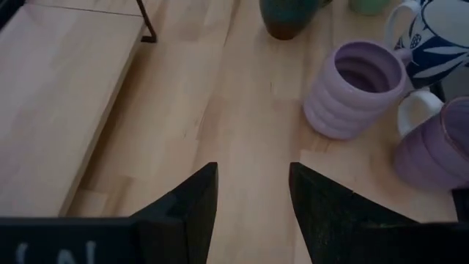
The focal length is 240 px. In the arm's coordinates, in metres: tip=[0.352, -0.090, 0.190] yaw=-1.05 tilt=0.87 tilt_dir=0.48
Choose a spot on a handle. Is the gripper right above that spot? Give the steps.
Handle: pixel (422, 95)
Spot straight below the gripper: (238, 233)
Gap right in the image ≈ 0.207 m
Gap up in the image ≈ 0.135 m
Image right, in the arm's axes = (cos(yaw), sin(yaw)) = (cos(-1.05), sin(-1.05)) = (0.498, -0.867)
Image up, in the arm's axes = (-sin(yaw), cos(yaw)) = (0.867, 0.498)
Move = gap right × image right + gap up × image up = 0.207 × (0.498, -0.867) + 0.135 × (0.867, 0.498) = (0.220, -0.112) m
Target = tip + move = (0.352, -0.090) + (0.220, -0.112) = (0.572, -0.202) m
Distance to move = √(0.220² + (-0.112)²) = 0.247 m
Lined up (within 0.02 m)? 0.247 ≥ 0.02, so no
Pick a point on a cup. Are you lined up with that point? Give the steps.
Cup: pixel (362, 100)
Spot straight below the gripper: (238, 233)
Gap right in the image ≈ 0.125 m
Gap up in the image ≈ 0.115 m
Image right, in the arm's axes = (cos(yaw), sin(yaw)) = (cos(-1.05), sin(-1.05)) = (0.498, -0.867)
Image up, in the arm's axes = (-sin(yaw), cos(yaw)) = (0.867, 0.498)
Move = gap right × image right + gap up × image up = 0.125 × (0.498, -0.867) + 0.115 × (0.867, 0.498) = (0.162, -0.051) m
Target = tip + move = (0.352, -0.090) + (0.162, -0.051) = (0.514, -0.141) m
Distance to move = √(0.162² + (-0.051)²) = 0.170 m
Lined up (within 0.02 m)? 0.170 ≥ 0.02, so no
